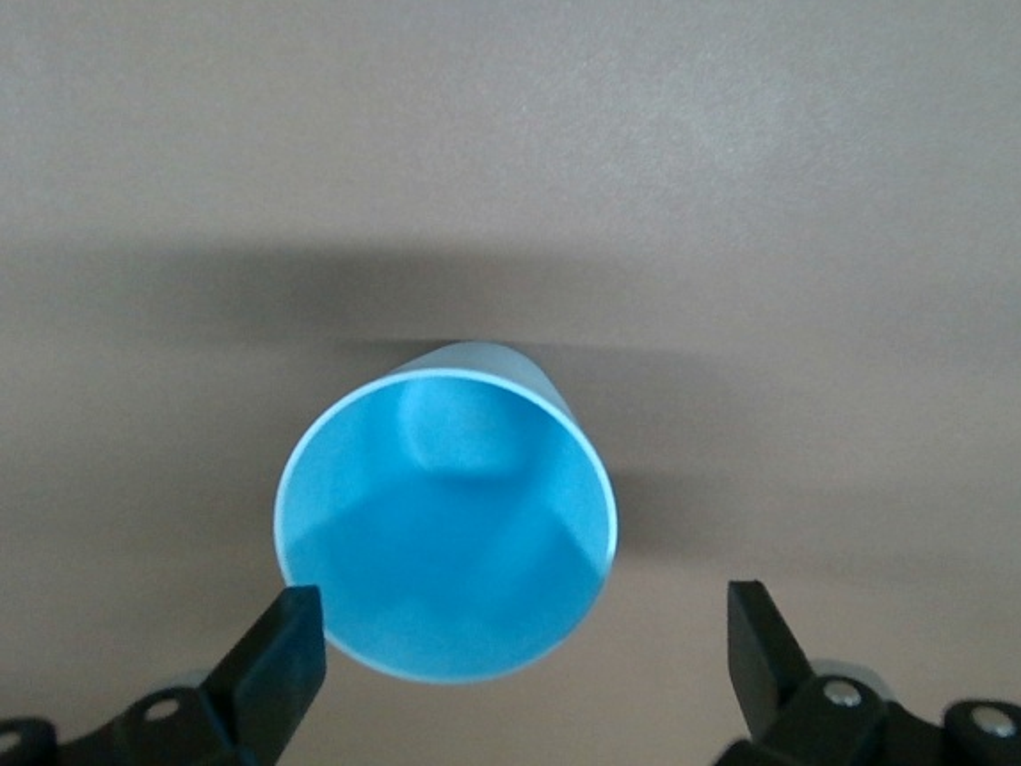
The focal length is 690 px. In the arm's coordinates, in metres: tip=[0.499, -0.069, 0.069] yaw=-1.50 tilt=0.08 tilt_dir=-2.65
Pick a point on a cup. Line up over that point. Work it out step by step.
Cup: pixel (449, 509)
Spot straight below the gripper: (531, 514)
Gap right in the image: about -0.027 m
Gap up in the image: about -0.005 m
Image right, in the arm's axes = (cos(yaw), sin(yaw)) = (cos(-1.50), sin(-1.50)) = (0.071, -0.997)
Image up, in the arm's axes = (-sin(yaw), cos(yaw)) = (0.997, 0.071)
Move = gap right * image right + gap up * image up = -0.027 * (0.071, -0.997) + (-0.005) * (0.997, 0.071) = (-0.007, 0.027) m
New position = tip + move = (0.499, -0.069) + (-0.007, 0.027) = (0.492, -0.042) m
Distance to move = sqrt((-0.007)^2 + 0.027^2) = 0.028 m
Already lined up (within 0.02 m)? 0.028 >= 0.02, so no
